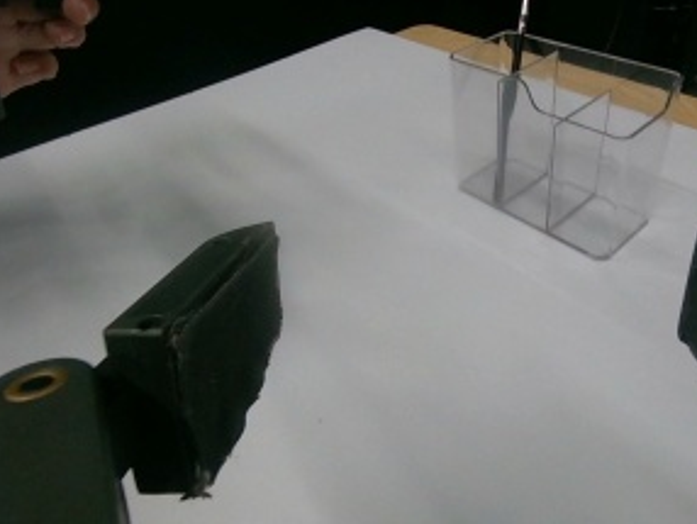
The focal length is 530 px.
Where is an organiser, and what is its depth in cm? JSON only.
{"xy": [564, 123], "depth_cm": 29.1}
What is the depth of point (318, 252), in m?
0.353
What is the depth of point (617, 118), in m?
0.325
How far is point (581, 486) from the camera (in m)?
0.222
